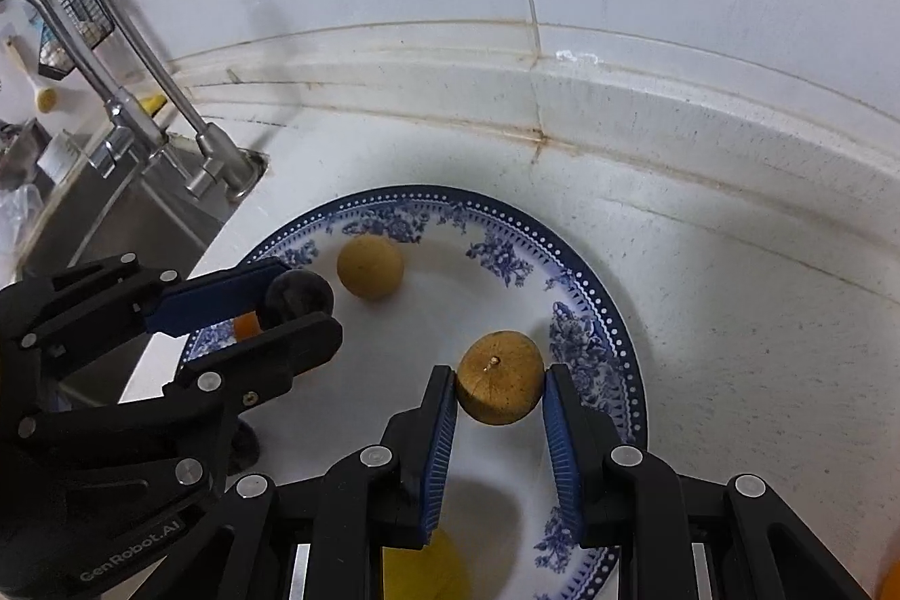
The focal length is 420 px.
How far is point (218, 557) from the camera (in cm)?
4.7
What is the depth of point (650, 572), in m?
0.047
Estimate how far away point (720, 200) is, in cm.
17.7
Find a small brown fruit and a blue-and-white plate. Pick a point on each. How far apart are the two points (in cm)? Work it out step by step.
Small brown fruit: at (502, 372), depth ~ 10.9 cm
Blue-and-white plate: at (487, 267), depth ~ 17.0 cm
Offset in the image plane ~ 2.8 cm
Depth offset = 17.0 - 10.9 = 6.1 cm
Straight-line distance = sqrt(offset in the image plane**2 + depth offset**2) = sqrt(2.8**2 + 6.1**2) = 6.7 cm
